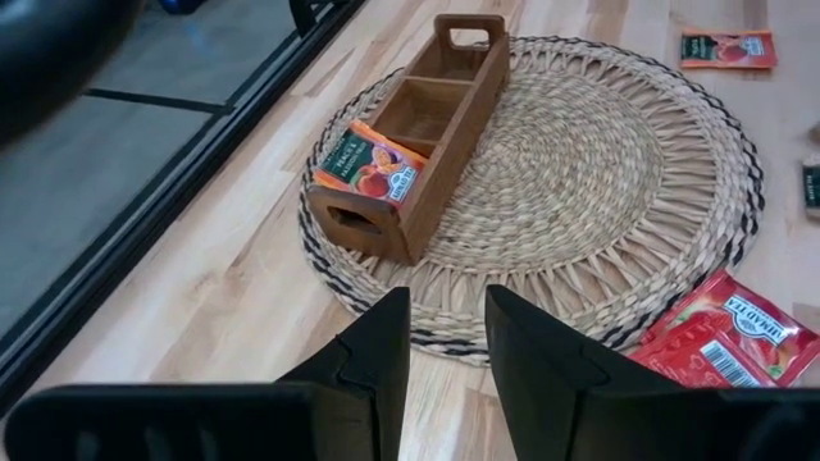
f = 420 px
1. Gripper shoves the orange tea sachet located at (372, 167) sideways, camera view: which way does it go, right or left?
left
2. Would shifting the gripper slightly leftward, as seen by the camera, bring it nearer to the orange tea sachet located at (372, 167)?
yes
